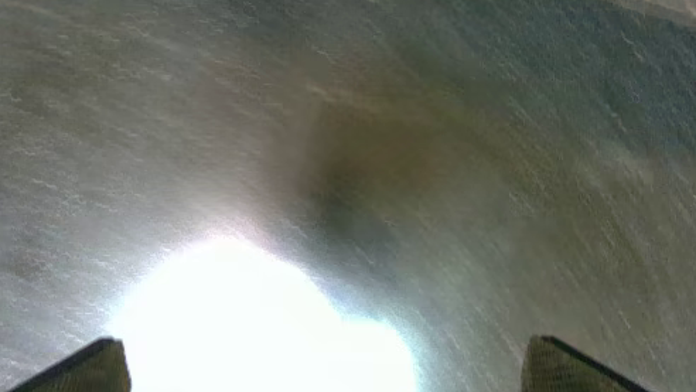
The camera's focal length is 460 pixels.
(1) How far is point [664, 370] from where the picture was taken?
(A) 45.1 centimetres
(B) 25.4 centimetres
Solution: (B) 25.4 centimetres
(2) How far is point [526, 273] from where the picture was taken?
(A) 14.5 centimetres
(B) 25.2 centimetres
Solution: (B) 25.2 centimetres
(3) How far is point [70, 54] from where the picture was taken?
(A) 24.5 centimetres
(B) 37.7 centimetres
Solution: (A) 24.5 centimetres
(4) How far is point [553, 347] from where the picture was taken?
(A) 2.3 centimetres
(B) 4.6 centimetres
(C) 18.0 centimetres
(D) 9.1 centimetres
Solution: (D) 9.1 centimetres
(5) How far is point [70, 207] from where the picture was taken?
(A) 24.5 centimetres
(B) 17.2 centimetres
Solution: (A) 24.5 centimetres
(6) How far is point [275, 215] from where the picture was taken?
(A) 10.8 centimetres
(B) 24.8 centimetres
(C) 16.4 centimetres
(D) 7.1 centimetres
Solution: (B) 24.8 centimetres
